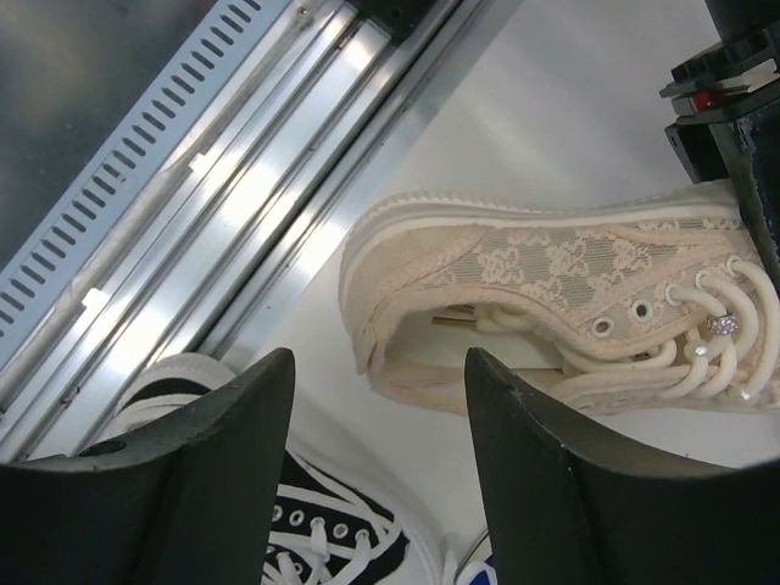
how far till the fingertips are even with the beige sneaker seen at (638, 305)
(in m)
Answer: 0.030 m in the pointing direction.
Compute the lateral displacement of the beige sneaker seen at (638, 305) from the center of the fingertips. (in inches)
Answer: Probably 3.8 in right.
